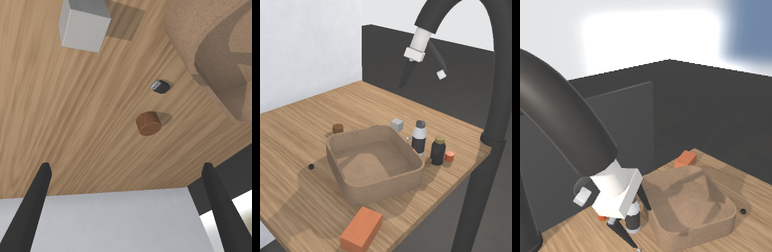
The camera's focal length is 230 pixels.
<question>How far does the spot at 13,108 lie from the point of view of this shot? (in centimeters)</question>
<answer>It's 30.9cm away.</answer>
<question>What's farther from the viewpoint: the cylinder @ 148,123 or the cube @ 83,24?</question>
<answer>The cylinder is the more distant one.</answer>
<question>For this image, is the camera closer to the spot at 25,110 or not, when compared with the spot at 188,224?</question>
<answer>Yes</answer>
